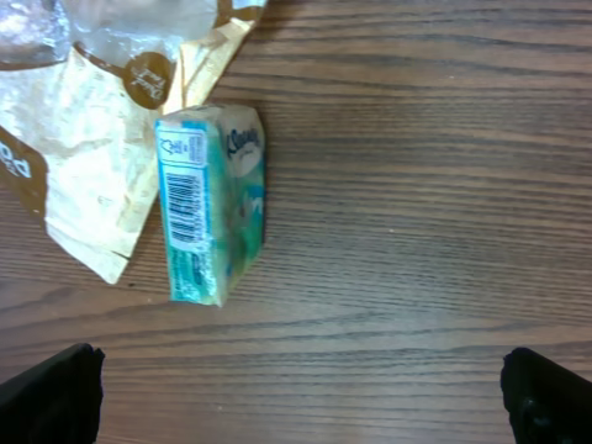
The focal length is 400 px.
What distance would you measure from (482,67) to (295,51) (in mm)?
77

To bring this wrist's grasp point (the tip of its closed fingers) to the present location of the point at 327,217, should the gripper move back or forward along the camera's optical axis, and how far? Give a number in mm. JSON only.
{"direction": "forward", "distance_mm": 100}

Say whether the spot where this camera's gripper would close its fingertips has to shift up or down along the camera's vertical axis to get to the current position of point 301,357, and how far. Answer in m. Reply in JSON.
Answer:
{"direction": "down", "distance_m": 0.043}

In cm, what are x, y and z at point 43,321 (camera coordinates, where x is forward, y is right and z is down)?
(25.8, -15.9, 6.3)

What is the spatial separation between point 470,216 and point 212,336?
0.156 metres

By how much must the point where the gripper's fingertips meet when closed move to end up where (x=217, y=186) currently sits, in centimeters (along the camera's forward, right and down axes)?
(4.8, -3.1, -4.7)

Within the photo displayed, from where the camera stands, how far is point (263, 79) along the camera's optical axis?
0.177m

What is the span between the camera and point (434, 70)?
16.2 centimetres

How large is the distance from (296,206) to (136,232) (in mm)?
77

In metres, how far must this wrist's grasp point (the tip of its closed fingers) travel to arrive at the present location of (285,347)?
0.138

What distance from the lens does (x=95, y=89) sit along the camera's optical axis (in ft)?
0.540

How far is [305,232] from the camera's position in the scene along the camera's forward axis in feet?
0.655

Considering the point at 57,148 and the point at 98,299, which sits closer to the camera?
the point at 57,148

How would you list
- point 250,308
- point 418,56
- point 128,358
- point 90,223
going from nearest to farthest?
point 418,56
point 90,223
point 250,308
point 128,358

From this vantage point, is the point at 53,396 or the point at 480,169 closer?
the point at 53,396

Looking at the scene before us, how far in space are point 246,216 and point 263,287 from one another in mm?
55

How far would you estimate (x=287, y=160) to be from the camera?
18.8 cm

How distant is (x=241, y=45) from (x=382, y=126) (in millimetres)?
71

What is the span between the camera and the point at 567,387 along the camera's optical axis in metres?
0.072

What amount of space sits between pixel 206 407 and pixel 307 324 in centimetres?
9.7

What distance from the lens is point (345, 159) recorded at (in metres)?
0.182

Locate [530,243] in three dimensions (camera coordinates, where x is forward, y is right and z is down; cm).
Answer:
(17.9, 10.9, 1.0)

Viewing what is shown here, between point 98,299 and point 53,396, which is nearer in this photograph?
point 53,396

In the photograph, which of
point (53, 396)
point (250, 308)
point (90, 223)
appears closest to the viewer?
point (53, 396)

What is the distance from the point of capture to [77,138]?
169 millimetres

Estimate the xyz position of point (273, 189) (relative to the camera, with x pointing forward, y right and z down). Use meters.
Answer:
(0.195, -0.011, -0.016)

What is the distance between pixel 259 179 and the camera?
0.596ft
